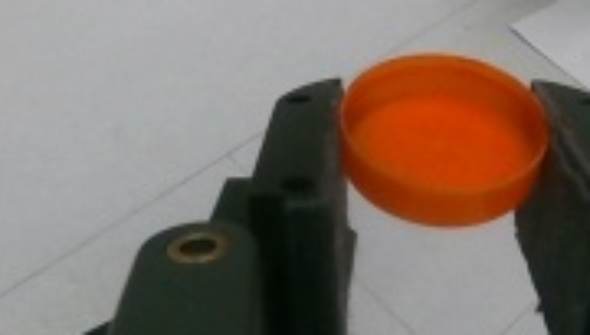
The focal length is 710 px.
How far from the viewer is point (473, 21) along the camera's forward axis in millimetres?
244

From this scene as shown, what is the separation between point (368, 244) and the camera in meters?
0.189

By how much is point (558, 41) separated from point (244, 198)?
17.9 cm

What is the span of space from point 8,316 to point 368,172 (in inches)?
4.77

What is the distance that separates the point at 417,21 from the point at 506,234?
0.298 feet

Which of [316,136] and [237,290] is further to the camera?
[316,136]

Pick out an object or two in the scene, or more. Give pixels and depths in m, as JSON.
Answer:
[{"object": "orange cap", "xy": [444, 133], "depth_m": 0.109}]

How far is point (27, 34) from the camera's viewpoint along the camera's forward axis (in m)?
0.251

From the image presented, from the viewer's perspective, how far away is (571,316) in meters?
0.088

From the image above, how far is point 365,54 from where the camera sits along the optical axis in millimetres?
236

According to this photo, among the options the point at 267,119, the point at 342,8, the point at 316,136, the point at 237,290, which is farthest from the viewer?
the point at 342,8

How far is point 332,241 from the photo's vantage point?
8.3 centimetres

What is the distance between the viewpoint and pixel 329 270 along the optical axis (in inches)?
3.27

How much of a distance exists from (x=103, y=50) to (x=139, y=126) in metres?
0.038

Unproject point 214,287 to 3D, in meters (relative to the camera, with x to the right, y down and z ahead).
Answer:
(-0.008, 0.012, 0.073)

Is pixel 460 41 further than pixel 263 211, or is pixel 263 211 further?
pixel 460 41

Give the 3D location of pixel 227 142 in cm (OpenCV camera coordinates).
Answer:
(-1.9, -0.7, 21.5)

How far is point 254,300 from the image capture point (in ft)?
0.233
